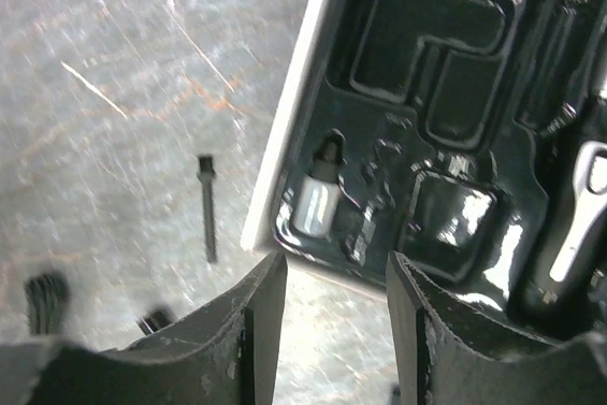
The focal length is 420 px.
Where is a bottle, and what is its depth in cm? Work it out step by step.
Pixel: (320, 192)
Endpoints: (307, 234), (336, 142)
Size in the image = √((336 − 307)² + (234 − 142)²) = 96 px
True size ≈ 5.5 cm
Distance = focal length × true size ÷ size in the image = 420 × 5.5 ÷ 96 = 24.1 cm
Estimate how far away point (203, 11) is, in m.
0.298
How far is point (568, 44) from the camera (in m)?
0.213
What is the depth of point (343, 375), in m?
0.302
